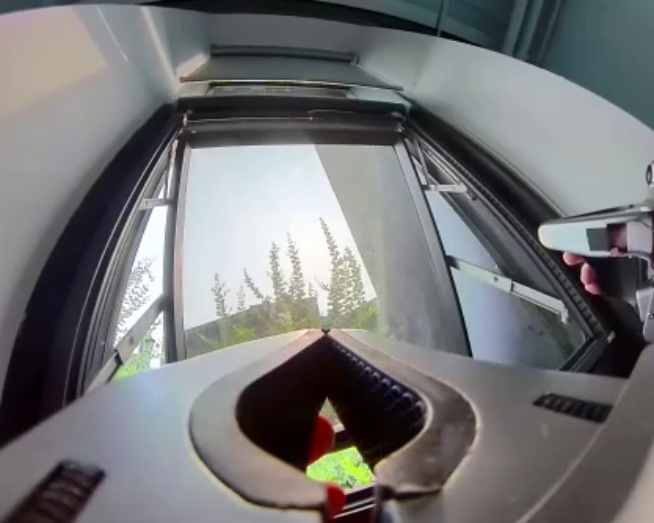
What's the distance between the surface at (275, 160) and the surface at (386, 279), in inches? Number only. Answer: 17.4
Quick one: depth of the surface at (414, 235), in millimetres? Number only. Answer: 651
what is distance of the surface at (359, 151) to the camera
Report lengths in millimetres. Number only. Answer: 689
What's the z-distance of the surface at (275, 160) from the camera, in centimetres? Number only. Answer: 61.2
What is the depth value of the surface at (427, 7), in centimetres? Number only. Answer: 90.0
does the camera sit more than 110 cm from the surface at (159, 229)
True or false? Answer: False.
